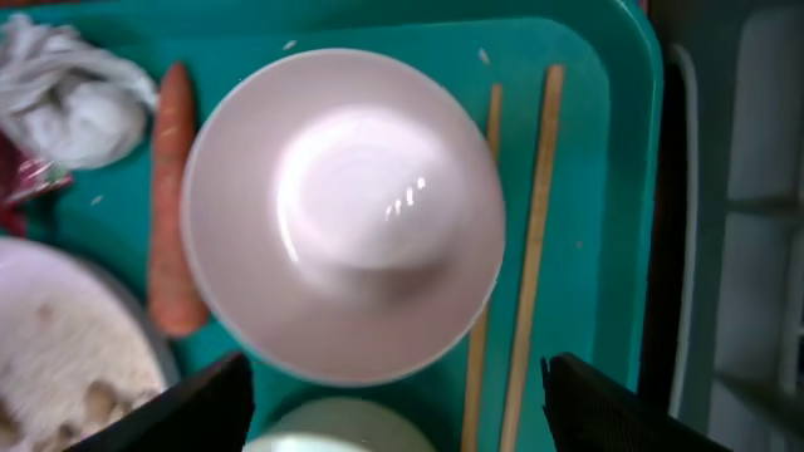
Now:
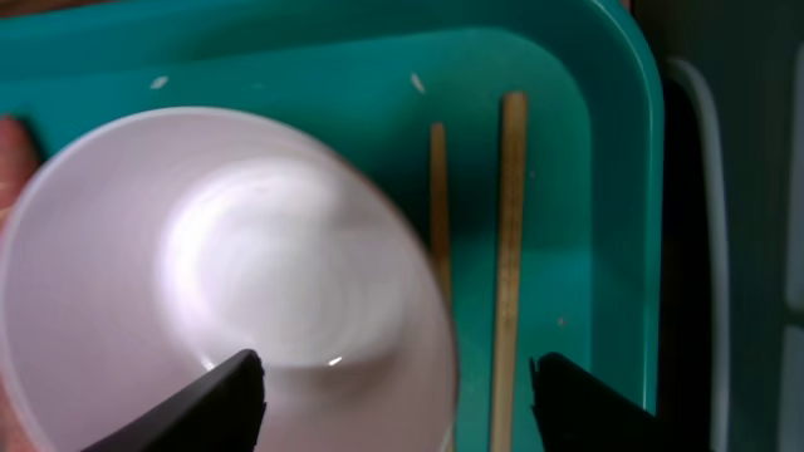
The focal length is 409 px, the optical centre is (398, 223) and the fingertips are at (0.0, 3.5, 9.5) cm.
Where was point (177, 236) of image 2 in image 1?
[289, 160]
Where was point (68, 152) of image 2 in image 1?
[242, 84]
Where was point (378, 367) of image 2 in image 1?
[430, 273]
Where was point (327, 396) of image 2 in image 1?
[384, 293]
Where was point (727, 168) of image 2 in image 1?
[700, 116]
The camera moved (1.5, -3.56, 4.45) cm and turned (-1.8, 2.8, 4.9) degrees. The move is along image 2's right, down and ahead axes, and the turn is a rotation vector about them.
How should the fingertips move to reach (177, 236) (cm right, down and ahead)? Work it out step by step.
Match in image 1: (289, 160)
Lens distortion: small
Without the rotation = (289, 160) rotated by (1.8, -2.8, -4.9) degrees = (261, 156)
Disparity in x = 261 − 177 = 84 px
Pixels from centre = 261 − 398 = -137 px
Depth = (focal length × move right − pixels from centre × move ahead) / disparity = (409 × 1.5 − (-137) × 4.45) / 84 = (613.5 − (-609.65)) / 84 = 1223.15 / 84 = 14.6 cm
Right of the camera = (x − centre x) × depth / focal length = (177 − 398) × 14.6 / 409 = -7.9 cm
Down from the camera = (y − centre y) × depth / focal length = (236 − 223) × 14.6 / 409 = 0.5 cm
From the fingertips = (right, down, depth) − fingertips = (-7.9, 0.5, 14.6) − (0.0, 3.5, 9.5) = (-7.9, -3.0, 5.1) cm
Between the fingers? no
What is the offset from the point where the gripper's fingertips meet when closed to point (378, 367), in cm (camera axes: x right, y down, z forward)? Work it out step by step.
Match in image 1: (430, 273)
Lens distortion: small
Without the rotation = (430, 273) rotated by (1.8, -2.8, -4.9) degrees = (413, 258)
Disparity in y = 258 − 367 = -109 px
Pixels from centre = 258 − 223 = 35 px
Depth = (focal length × move down − pixels from centre × move ahead) / disparity = (409 × (-3.56) − 35 × 4.45) / (-109) = (-1456.04 − 155.75) / (-109) = -1611.79 / (-109) = 14.8 cm
Right of the camera = (x − centre x) × depth / focal length = (378 − 398) × 14.8 / 409 = -0.7 cm
Down from the camera = (y − centre y) × depth / focal length = (367 − 223) × 14.8 / 409 = 5.2 cm
From the fingertips = (right, down, depth) − fingertips = (-0.7, 5.2, 14.8) − (0.0, 3.5, 9.5) = (-0.7, 1.7, 5.3) cm
Between the fingers? no
